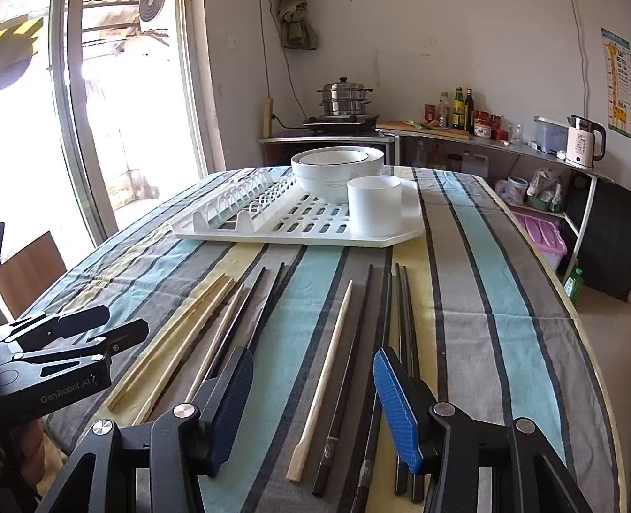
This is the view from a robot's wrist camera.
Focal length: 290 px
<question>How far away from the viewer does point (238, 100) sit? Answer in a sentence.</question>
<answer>Point (238, 100) is at a depth of 127.8cm.</answer>
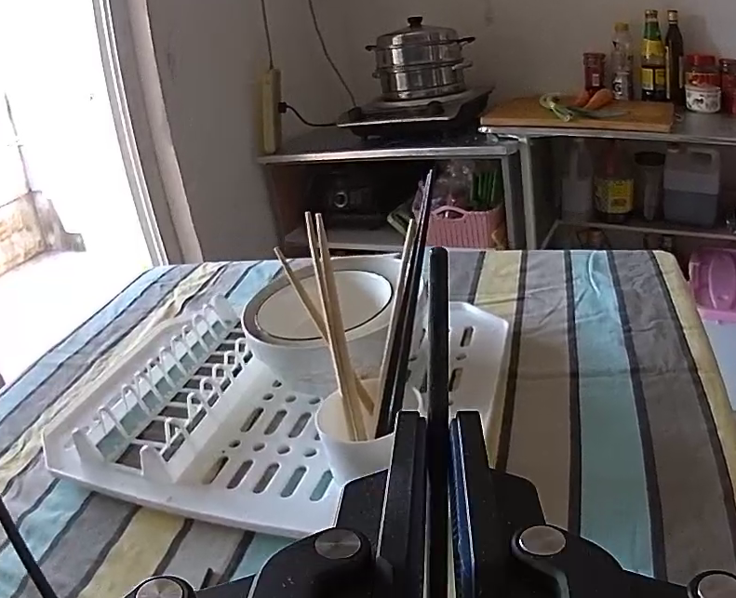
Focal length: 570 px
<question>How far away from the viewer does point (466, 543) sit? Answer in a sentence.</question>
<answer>Point (466, 543) is at a depth of 7.9cm.</answer>
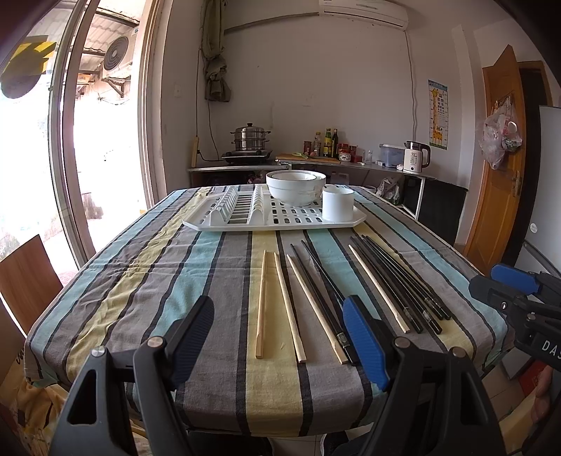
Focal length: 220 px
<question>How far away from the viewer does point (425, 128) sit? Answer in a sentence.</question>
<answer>Point (425, 128) is at a depth of 143.6cm.</answer>
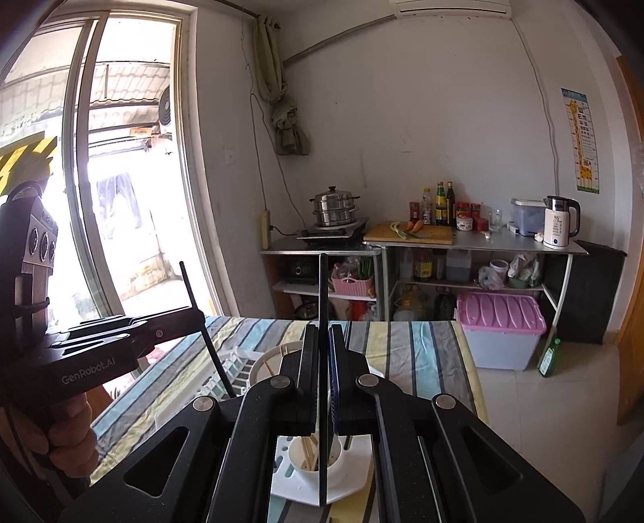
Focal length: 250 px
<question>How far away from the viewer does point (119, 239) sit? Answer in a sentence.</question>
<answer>Point (119, 239) is at a depth of 200.1cm.</answer>
